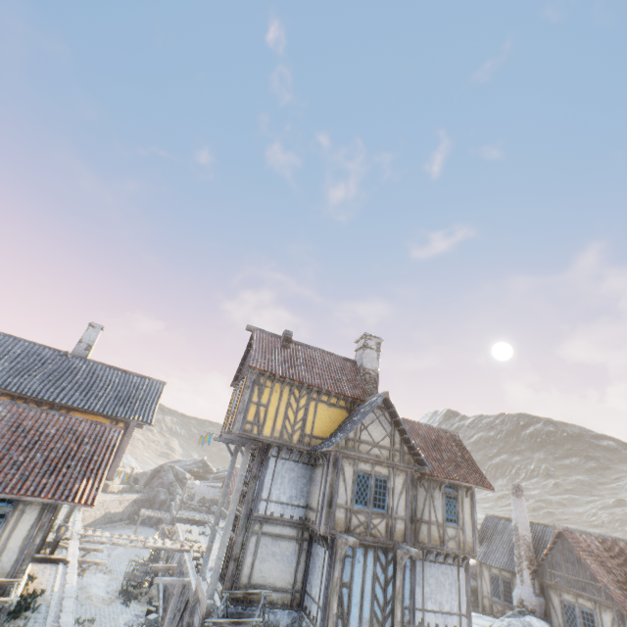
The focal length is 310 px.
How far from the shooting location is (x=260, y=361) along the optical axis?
15.9 metres

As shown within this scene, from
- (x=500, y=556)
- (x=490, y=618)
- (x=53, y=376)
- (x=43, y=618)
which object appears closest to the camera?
(x=43, y=618)

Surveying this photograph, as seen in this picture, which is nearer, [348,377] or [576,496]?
[348,377]

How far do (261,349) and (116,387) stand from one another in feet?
33.6

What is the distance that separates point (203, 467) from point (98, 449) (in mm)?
51255

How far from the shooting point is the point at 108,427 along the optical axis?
15172 millimetres

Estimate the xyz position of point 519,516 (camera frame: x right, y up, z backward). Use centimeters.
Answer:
(1355, -1335, -2059)

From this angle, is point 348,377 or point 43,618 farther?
point 348,377

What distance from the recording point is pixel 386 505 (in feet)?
44.3

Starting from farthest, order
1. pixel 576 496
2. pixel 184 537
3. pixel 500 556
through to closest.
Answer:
pixel 576 496 → pixel 184 537 → pixel 500 556

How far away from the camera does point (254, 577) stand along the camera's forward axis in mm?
12766

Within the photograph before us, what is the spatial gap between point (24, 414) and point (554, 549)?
28885 millimetres

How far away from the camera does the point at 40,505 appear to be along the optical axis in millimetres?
11750

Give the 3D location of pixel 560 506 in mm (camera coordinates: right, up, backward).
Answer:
(54840, -42677, -69500)

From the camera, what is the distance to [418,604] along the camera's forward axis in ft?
45.7

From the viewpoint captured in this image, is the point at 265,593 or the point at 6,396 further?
the point at 6,396

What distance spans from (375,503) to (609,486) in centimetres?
9998

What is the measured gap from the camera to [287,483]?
14.6 meters

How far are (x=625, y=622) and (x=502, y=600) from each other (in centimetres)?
737

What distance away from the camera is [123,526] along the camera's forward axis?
41031 mm

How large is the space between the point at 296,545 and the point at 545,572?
634 inches

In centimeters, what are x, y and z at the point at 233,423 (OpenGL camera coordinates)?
(-369, -509, -1448)

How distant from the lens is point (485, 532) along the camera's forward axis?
80.0ft
